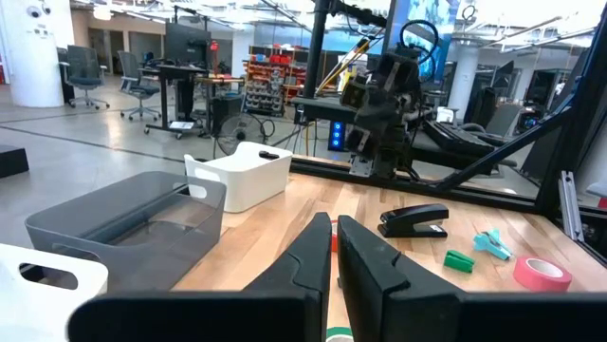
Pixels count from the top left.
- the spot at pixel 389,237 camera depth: 53.0 centimeters
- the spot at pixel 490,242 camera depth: 52.0 centimeters
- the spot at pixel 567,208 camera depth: 62.7 centimeters
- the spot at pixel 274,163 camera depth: 64.0 centimeters
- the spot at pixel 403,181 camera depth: 78.2 centimeters
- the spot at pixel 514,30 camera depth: 387.3 centimeters
